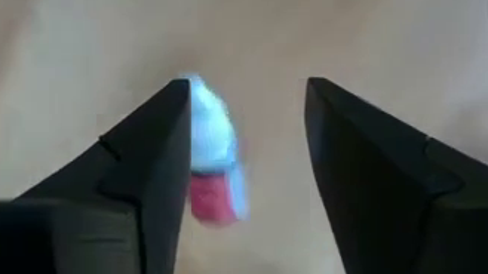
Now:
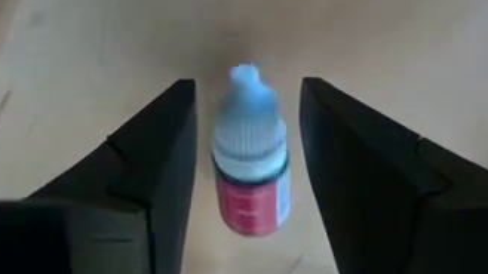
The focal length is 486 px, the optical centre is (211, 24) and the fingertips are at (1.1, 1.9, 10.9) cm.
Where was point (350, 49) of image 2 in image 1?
[274, 59]
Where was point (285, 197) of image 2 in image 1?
[239, 188]
